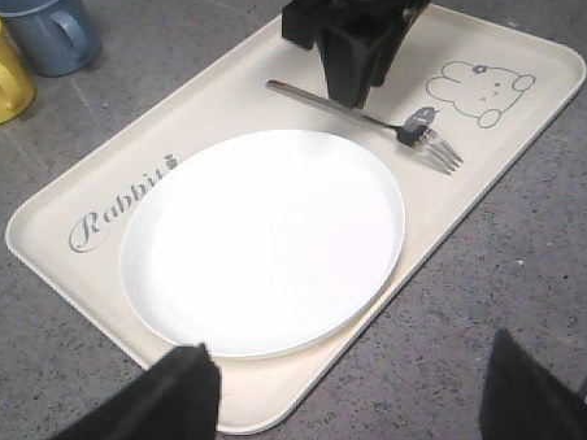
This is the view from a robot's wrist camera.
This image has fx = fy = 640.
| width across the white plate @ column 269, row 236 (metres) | 0.181 |
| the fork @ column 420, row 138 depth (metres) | 0.454 |
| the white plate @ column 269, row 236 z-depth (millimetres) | 420 |
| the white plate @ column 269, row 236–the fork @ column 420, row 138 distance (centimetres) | 13.0 |
